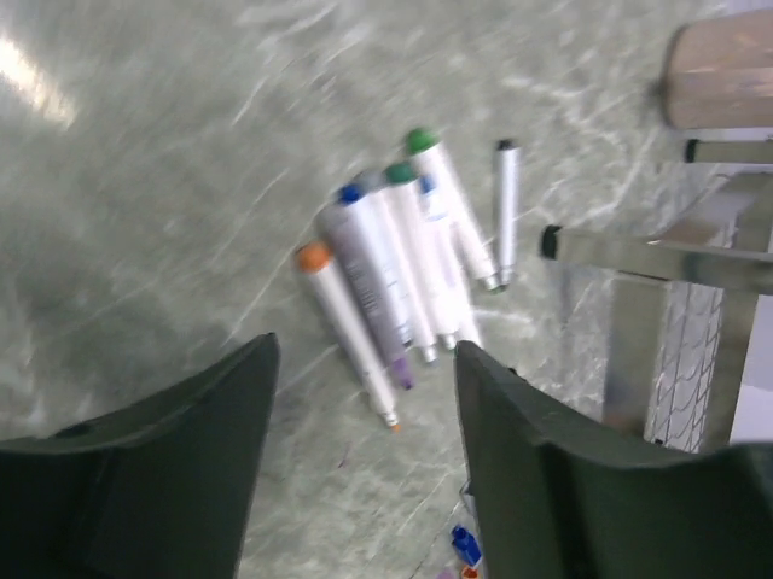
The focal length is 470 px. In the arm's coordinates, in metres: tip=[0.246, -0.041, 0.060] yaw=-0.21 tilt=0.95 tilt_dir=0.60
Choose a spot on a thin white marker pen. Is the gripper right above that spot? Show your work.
Thin white marker pen: at (318, 264)
Going straight down, the gripper lands at: (275, 311)
Gap right in the image ≈ 0.017 m
Gap up in the image ≈ 0.018 m
Image right, in the arm's axes = (cos(yaw), sin(yaw)) = (cos(-0.21), sin(-0.21)) = (0.978, -0.208)
Image up, in the arm's axes = (-sin(yaw), cos(yaw)) = (0.208, 0.978)
Move = gap right * image right + gap up * image up = 0.017 * (0.978, -0.208) + 0.018 * (0.208, 0.978) = (0.020, 0.014) m
Goal = tip + move = (0.246, -0.041) + (0.020, 0.014) = (0.266, -0.027) m
Distance to move = sqrt(0.020^2 + 0.014^2) = 0.024 m
Lined up (within 0.02 m)? 0.024 >= 0.02, so no
